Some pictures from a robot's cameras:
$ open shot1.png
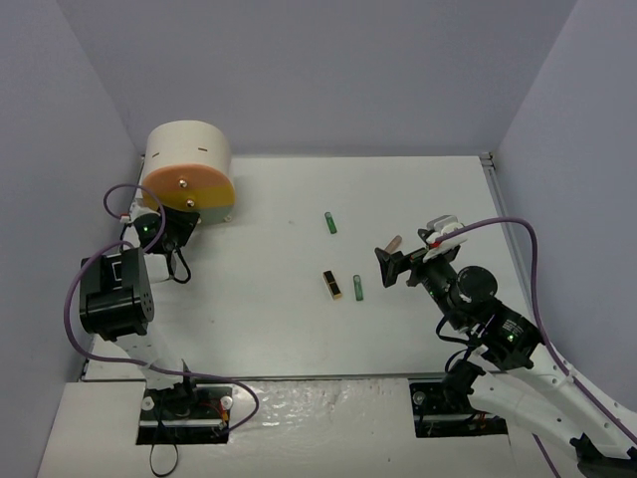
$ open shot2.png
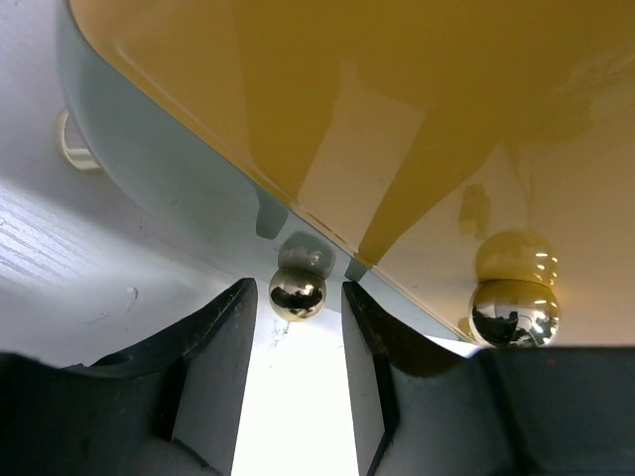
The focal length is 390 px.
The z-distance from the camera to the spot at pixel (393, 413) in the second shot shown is 6.0 centimeters.
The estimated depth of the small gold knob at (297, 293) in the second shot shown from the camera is 14.2 centimeters.
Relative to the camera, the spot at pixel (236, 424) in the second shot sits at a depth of 11.7 centimeters.
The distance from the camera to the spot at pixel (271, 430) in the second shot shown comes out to 22.2 centimeters.
